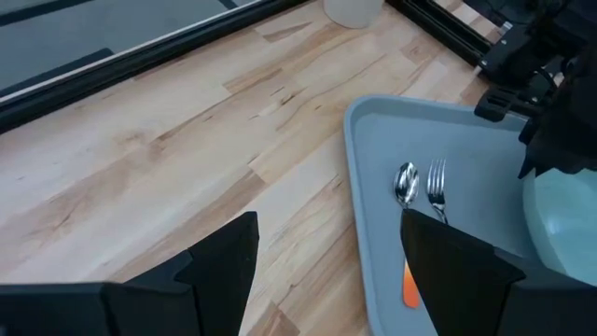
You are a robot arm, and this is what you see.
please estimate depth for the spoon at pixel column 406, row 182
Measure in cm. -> 38.8 cm
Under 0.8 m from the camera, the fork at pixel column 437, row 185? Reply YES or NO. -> YES
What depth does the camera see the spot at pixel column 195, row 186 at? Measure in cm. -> 34.0 cm
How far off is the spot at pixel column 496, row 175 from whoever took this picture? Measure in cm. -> 45.2 cm
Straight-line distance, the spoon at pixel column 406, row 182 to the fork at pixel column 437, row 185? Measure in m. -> 0.059 m
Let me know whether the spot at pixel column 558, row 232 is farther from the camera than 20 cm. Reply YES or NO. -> YES
